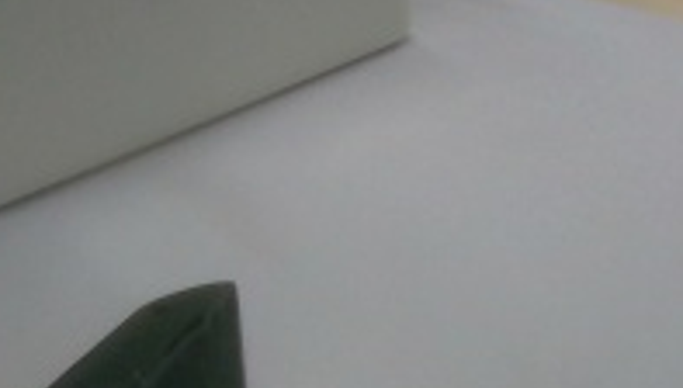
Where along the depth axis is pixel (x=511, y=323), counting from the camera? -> 25.3 centimeters
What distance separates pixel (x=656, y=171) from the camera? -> 31.1 centimeters
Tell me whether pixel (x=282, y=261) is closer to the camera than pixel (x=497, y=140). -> yes
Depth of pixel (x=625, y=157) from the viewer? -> 32.4 centimeters
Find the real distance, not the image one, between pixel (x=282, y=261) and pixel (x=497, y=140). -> 12.0 centimeters
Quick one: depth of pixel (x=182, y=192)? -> 36.6 centimeters
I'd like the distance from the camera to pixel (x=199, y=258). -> 32.0 centimeters
